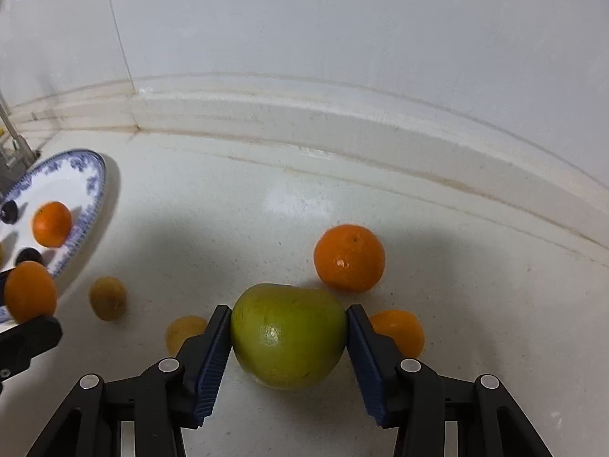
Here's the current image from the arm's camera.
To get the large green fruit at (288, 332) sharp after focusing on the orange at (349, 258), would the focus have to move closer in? yes
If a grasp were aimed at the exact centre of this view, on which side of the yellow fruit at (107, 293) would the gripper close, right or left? right
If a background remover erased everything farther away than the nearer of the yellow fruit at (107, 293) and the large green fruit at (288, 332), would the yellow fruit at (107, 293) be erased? yes
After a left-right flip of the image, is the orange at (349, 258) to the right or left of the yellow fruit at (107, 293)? left
